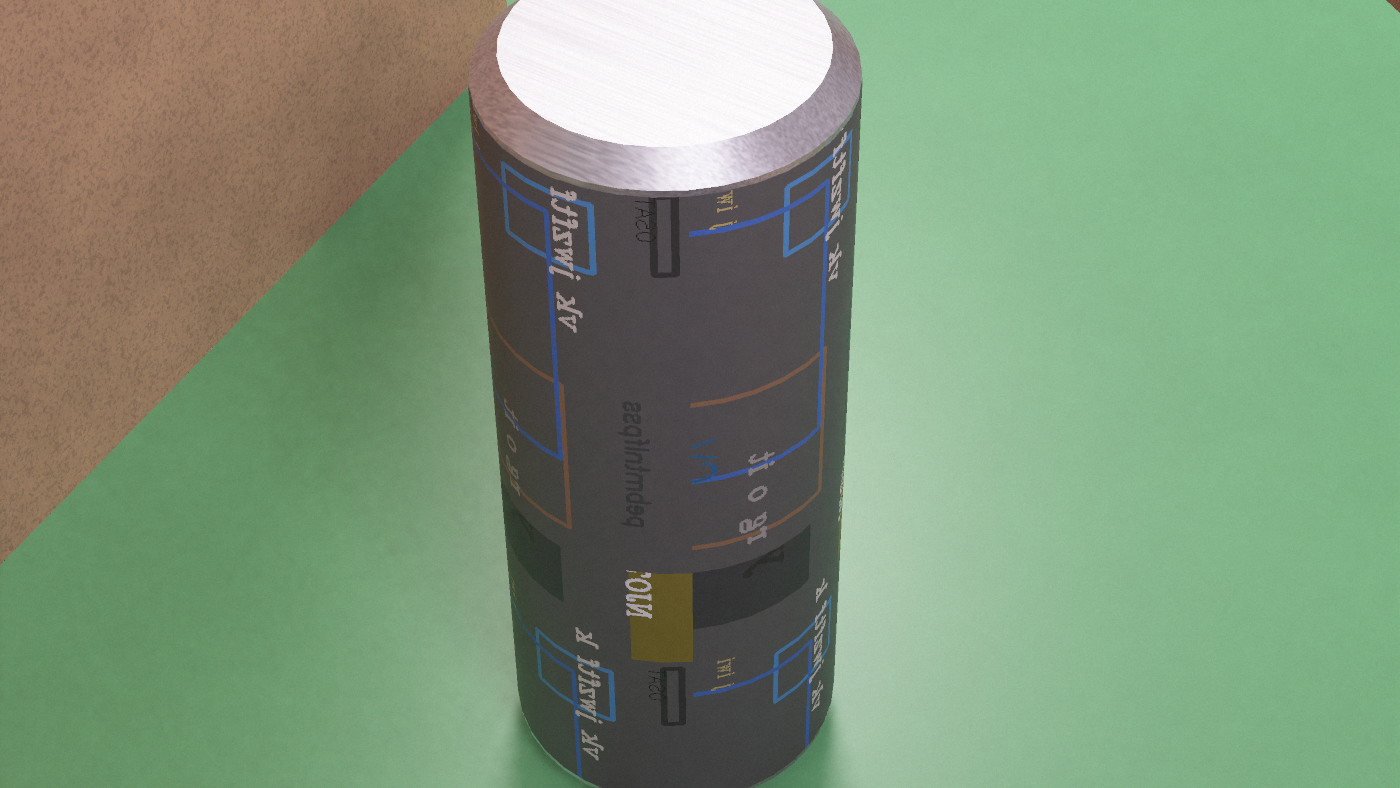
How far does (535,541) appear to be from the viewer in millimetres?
381

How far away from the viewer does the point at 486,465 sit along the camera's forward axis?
472 millimetres

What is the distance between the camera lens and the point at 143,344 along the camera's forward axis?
47.4 cm

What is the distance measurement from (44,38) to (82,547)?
9.5 centimetres

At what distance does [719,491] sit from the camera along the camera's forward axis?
0.36 m

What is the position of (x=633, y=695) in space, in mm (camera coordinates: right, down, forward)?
(-10, 46, 392)

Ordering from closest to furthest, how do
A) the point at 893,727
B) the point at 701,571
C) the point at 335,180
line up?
1. the point at 701,571
2. the point at 893,727
3. the point at 335,180

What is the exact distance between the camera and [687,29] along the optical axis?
342 mm

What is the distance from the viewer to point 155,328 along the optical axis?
47.6 centimetres

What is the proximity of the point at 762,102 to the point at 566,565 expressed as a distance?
8.4cm

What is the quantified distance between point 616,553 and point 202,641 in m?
0.10

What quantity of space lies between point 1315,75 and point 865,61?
0.10 m

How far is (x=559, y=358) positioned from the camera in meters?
0.35

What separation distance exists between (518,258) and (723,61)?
0.04 metres

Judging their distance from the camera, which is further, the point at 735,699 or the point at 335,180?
the point at 335,180

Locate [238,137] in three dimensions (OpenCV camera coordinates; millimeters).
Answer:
(-87, -48, 481)

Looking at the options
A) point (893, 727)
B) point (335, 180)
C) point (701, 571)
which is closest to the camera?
point (701, 571)

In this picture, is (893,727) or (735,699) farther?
(893,727)

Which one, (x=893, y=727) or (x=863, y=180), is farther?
(x=863, y=180)

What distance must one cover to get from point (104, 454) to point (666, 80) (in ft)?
0.60

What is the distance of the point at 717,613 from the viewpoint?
379mm

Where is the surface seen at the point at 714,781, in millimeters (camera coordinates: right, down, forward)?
(2, 62, 407)

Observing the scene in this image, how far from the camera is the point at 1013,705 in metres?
0.43
